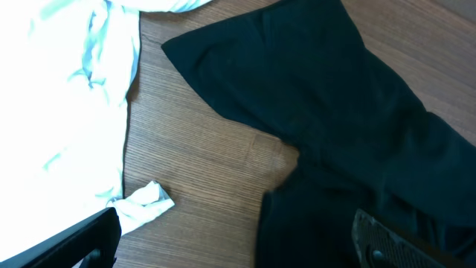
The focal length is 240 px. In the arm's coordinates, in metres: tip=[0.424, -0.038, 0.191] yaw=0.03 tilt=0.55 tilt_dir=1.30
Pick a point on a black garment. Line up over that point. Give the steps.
Black garment: pixel (278, 64)
Spot straight below the gripper: (208, 172)
Offset right in the picture ≈ 0.087 m
Offset up in the picture ≈ 0.138 m
Picture right, in the arm's axes = (cos(yaw), sin(yaw)) = (cos(0.03), sin(0.03)) = (1.000, 0.030)
Picture up, in the arm's axes = (-sin(yaw), cos(yaw)) = (-0.030, 1.000)
Move = offset right · picture right + offset up · picture up = 0.087 · (1.000, 0.030) + 0.138 · (-0.030, 1.000) = (0.083, 0.141) m
Target = tip + move = (0.424, -0.038) + (0.083, 0.141) = (0.507, 0.103) m
Length of the move = √(0.083² + 0.141²) = 0.164 m
Lined up to begin with (within 0.02 m)? 0.164 ≥ 0.02, so no
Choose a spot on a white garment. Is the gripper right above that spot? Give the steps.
White garment: pixel (70, 45)
Spot straight below the gripper: (208, 172)
Offset right in the picture ≈ -0.148 m
Offset up in the picture ≈ 0.136 m
Picture right, in the arm's axes = (cos(yaw), sin(yaw)) = (cos(0.03), sin(0.03)) = (1.000, 0.030)
Picture up, in the arm's axes = (-sin(yaw), cos(yaw)) = (-0.030, 1.000)
Move = offset right · picture right + offset up · picture up = -0.148 · (1.000, 0.030) + 0.136 · (-0.030, 1.000) = (-0.152, 0.132) m
Target = tip + move = (0.424, -0.038) + (-0.152, 0.132) = (0.272, 0.094) m
Length of the move = √((-0.152)² + 0.132²) = 0.201 m
Lined up (within 0.02 m)? 0.201 ≥ 0.02, so no
